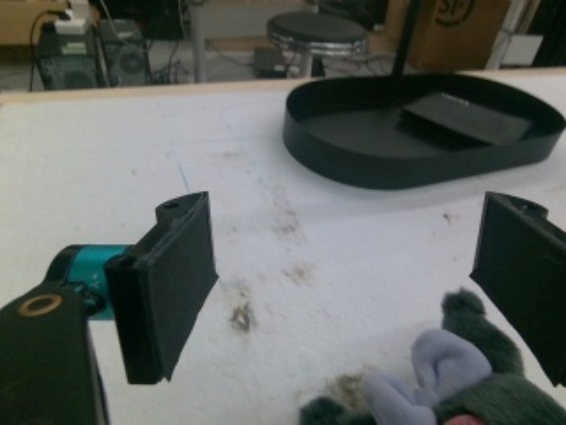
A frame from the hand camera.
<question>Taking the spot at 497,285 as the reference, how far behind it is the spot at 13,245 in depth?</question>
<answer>About 5 inches</answer>
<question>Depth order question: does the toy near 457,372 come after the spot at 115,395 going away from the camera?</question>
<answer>No</answer>
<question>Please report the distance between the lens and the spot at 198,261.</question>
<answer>About 4 inches</answer>
